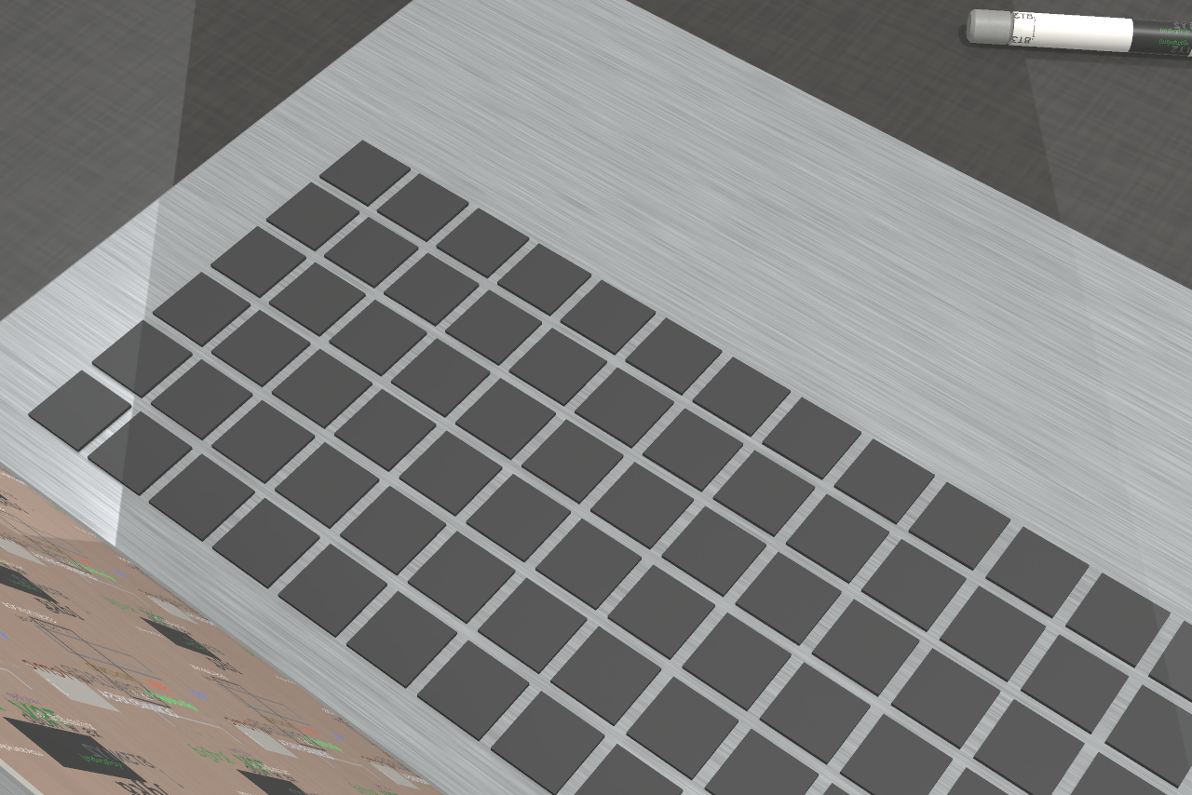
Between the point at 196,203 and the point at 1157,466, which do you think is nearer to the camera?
the point at 1157,466

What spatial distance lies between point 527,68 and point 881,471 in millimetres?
153

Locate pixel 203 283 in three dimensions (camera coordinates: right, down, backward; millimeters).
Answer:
(-93, -27, -426)

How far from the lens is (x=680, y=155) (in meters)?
0.46

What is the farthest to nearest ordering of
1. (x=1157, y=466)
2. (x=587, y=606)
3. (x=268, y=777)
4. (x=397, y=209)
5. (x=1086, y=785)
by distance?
(x=397, y=209) > (x=1157, y=466) > (x=587, y=606) > (x=1086, y=785) > (x=268, y=777)

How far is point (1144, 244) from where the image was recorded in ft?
1.50

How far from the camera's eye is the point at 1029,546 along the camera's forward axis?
38.5 centimetres

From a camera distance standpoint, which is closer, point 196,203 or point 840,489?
point 840,489

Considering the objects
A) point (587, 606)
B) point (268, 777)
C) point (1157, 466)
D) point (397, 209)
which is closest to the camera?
point (268, 777)

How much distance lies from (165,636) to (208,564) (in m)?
0.08

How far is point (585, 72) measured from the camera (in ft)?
1.56

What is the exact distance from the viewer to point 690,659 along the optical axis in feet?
1.20

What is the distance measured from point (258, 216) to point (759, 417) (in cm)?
13.4

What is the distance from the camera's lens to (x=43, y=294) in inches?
16.71

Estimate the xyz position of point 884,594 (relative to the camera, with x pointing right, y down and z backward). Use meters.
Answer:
(0.060, 0.041, -0.377)

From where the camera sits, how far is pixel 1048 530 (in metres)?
0.39

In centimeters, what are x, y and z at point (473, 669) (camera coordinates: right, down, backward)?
(-2.5, 5.5, -36.4)

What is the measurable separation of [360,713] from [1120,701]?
15.3 cm

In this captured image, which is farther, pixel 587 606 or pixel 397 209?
pixel 397 209

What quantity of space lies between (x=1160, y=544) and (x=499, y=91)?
20.1 cm

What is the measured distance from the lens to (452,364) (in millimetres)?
413

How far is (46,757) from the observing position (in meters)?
0.18

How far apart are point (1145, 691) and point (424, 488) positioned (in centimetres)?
15.6
